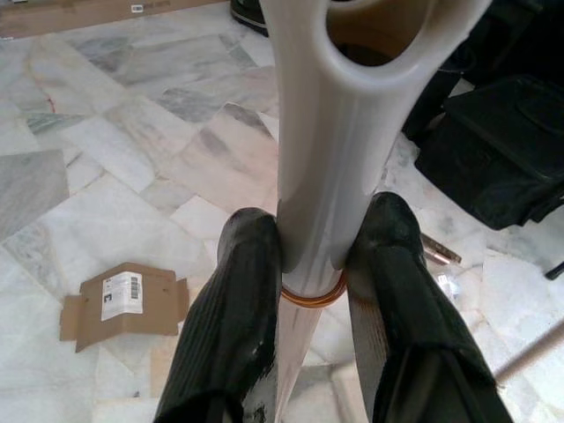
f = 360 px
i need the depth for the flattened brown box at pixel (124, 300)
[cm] 69.6
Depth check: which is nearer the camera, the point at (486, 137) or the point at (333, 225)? point at (333, 225)
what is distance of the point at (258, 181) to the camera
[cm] 98.8
